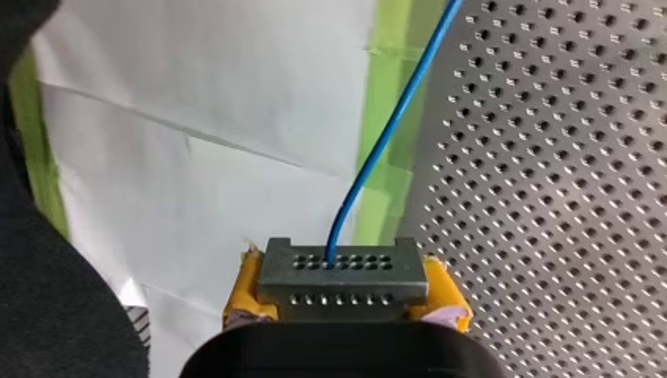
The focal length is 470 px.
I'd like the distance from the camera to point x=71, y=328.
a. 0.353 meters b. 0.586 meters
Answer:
b. 0.586 meters
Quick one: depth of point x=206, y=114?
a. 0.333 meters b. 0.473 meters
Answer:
b. 0.473 meters
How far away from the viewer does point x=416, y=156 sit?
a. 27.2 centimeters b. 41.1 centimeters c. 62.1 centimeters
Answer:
b. 41.1 centimeters
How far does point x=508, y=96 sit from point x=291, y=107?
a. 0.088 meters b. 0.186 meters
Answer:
b. 0.186 meters
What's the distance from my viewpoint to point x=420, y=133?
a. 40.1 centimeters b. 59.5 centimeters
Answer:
a. 40.1 centimeters
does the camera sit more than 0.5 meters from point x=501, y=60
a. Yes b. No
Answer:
b. No
